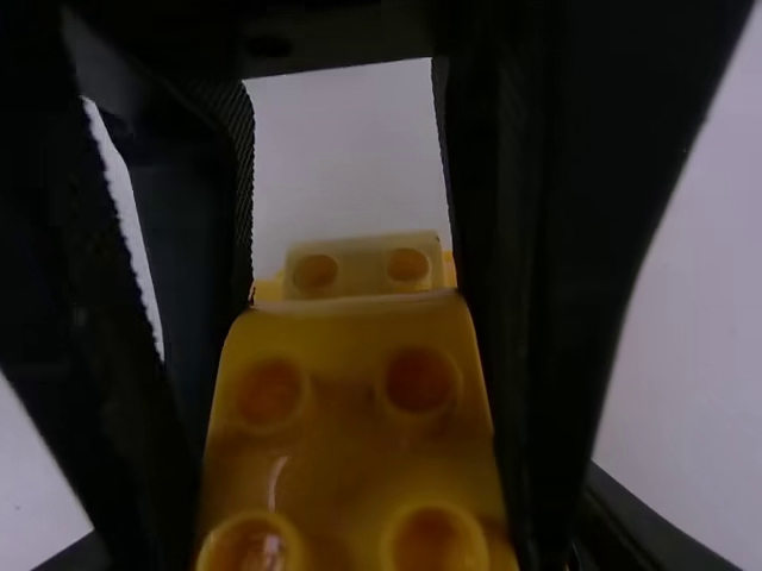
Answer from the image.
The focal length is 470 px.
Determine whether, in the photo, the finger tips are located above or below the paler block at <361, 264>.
In the photo, the finger tips are below the paler block at <361, 264>.
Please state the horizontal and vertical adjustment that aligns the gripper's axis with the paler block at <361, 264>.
In the gripper's own frame, pointing the fingers straight at the paler block at <361, 264> calls for a shift of 5 mm left and 40 mm up.
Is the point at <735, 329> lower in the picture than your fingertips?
Nope.
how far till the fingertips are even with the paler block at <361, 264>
Only counting the approach direction, the paler block at <361, 264> is forward of the fingertip plane by 8 mm.
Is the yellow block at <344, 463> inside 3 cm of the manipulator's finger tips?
nope
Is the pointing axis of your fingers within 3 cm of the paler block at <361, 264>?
nope
